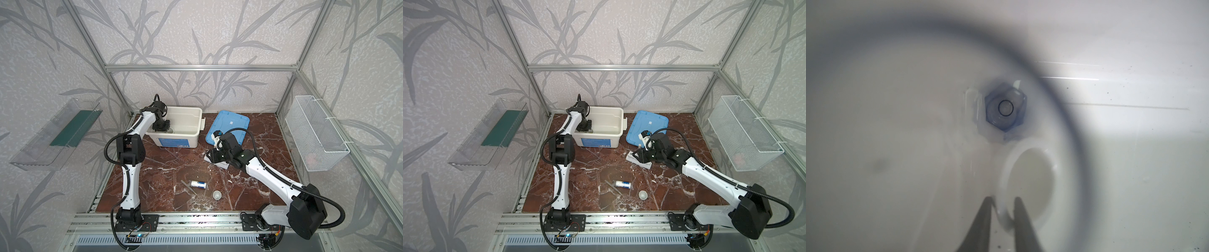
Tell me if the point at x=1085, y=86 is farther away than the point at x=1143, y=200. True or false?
false
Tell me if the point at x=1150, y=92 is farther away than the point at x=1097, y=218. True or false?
false
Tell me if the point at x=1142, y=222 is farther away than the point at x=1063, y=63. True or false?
true
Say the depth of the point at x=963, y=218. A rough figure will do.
6 in
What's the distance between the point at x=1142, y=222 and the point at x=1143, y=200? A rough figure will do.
1 in
